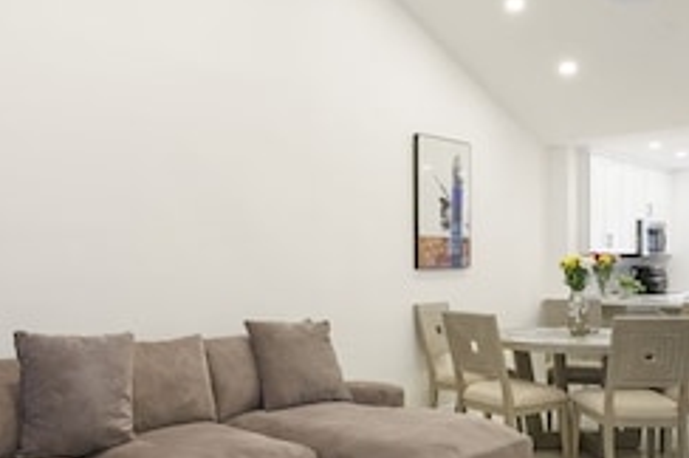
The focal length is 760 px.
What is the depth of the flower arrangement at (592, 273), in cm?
496.9
